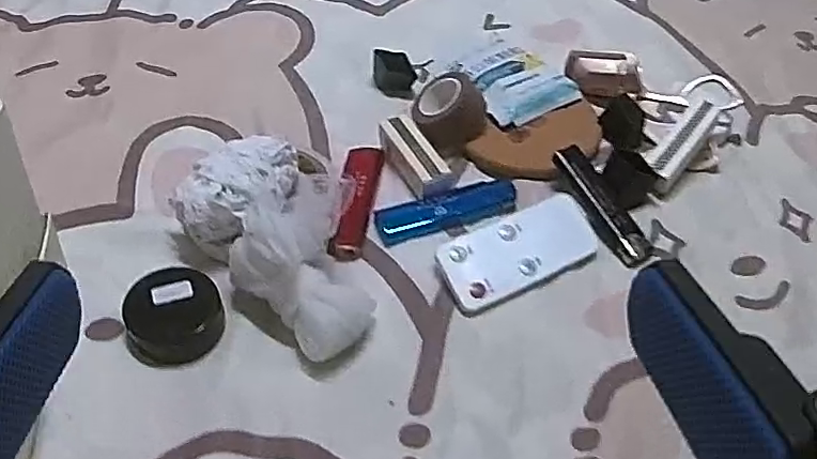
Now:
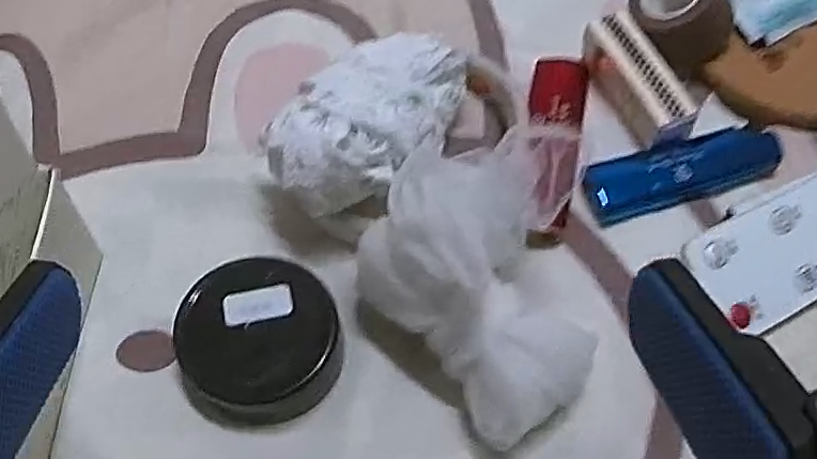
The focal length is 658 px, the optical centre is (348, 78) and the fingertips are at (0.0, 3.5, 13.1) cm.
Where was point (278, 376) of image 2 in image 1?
[185, 334]
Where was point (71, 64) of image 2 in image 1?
[37, 160]
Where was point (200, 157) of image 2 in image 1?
[131, 219]
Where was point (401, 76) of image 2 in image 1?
[253, 159]
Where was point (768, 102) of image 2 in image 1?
[509, 163]
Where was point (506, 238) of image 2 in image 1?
[314, 245]
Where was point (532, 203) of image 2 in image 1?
[333, 228]
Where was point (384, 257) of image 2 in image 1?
[242, 253]
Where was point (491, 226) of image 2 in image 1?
[304, 236]
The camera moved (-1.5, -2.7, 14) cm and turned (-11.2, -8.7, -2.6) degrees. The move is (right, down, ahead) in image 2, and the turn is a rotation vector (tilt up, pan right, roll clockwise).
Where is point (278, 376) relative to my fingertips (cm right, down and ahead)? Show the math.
Match in image 1: (185, 334)
Lens distortion: noticeable, but triangulation still works here
Without the rotation = (185, 334) rotated by (11.2, 8.7, 2.6) degrees = (286, 185)
Disparity in y = 185 - 376 = -191 px
Pixels from centre = 185 - 78 = 107 px
Depth = (focal length × move down - pixels from centre × move ahead) / disparity = (658 × (-2.7) - 107 × 14) / (-191) = (-1776.6 - 1498) / (-191) = -3274.6 / (-191) = 17.1 cm
Right of the camera ≈ -2.0 cm
Down from the camera ≈ 8.4 cm
From the fingertips = (right, down, depth) - fingertips = (-2.0, 8.4, 17.1) - (0.0, 3.5, 13.1) = (-2.0, 4.9, 4.0) cm
Between the fingers? no
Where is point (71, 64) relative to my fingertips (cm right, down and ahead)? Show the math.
Match in image 1: (37, 160)
Lens distortion: too large to triangulate
Estimated depth ≈ 27.6 cm
Right of the camera ≈ -12.4 cm
Down from the camera ≈ -0.6 cm
From the fingertips = (right, down, depth) - fingertips = (-12.4, -0.6, 27.6) - (0.0, 3.5, 13.1) = (-12.4, -4.1, 14.5) cm
Between the fingers? no
